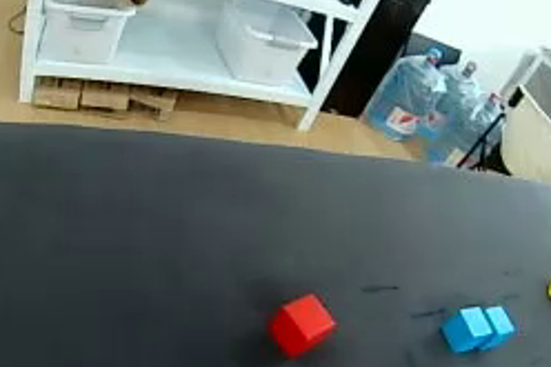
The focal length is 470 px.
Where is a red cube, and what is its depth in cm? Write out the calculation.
Pixel: (301, 323)
Endpoints: (275, 341), (323, 309)
Span in pixels = sqrt((323 - 275)^2 + (341 - 309)^2) = 58 px
Actual span: about 4.1 cm
Distance from the camera = focal length * actual span / span in pixels = 470 * 4.1 / 58 = 33.2 cm
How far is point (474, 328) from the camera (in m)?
0.385
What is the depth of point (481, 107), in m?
1.962
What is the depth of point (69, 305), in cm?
28.7
